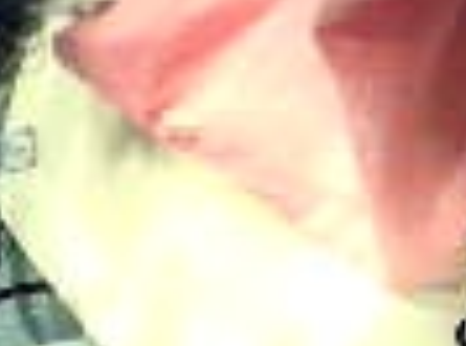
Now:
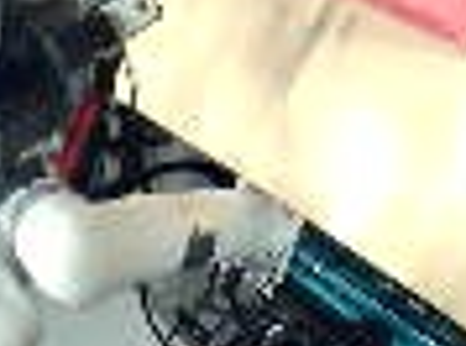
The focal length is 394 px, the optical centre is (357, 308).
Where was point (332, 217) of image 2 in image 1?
out of view
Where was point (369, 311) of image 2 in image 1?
out of view
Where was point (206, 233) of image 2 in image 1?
out of view
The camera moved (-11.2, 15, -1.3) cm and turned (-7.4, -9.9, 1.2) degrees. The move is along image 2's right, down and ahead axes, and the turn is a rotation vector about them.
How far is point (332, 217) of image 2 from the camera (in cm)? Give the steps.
In image 1: out of view, so can't triangulate
Depth by eye ~ 44.2 cm
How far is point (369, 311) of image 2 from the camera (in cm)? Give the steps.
In image 1: out of view, so can't triangulate
Depth by eye ~ 50.6 cm
